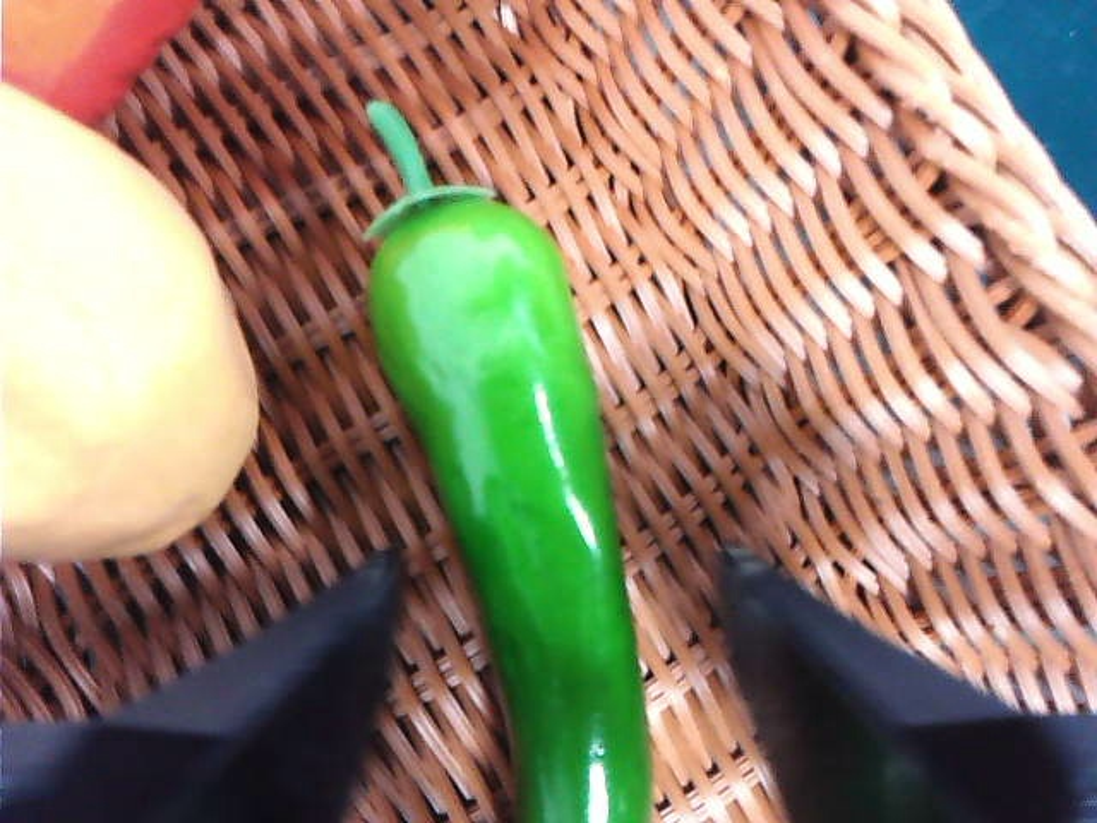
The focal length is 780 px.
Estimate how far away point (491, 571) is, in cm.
12.7
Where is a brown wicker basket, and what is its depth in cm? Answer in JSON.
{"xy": [832, 258], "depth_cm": 13.4}
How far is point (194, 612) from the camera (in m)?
0.149
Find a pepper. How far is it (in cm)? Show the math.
Position in the image: (485, 364)
Endpoints: (437, 480), (602, 438)
Apparent size = sqrt((602 - 437)**2 + (480 - 438)**2) = 170 px
Real size ~ 2.8 cm
Depth = focal length * real size / apparent size = 780 * 2.8 / 170 = 12.8 cm
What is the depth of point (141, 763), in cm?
6.3
